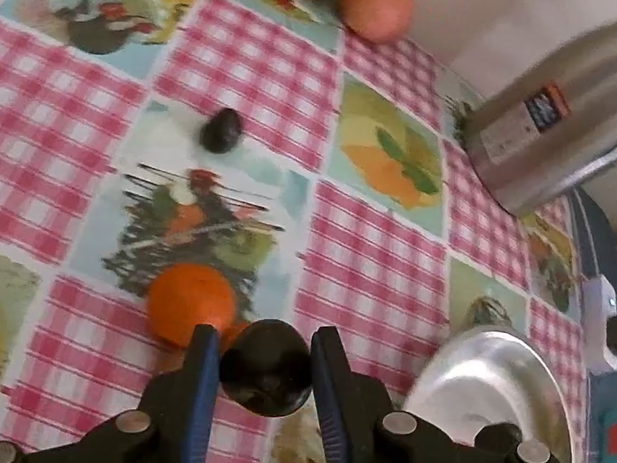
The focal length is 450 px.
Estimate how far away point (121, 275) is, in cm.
20.9
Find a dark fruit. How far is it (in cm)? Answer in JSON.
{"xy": [266, 369], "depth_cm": 11.8}
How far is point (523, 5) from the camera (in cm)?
38.5
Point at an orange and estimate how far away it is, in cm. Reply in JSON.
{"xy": [189, 294], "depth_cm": 18.8}
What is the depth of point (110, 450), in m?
0.070
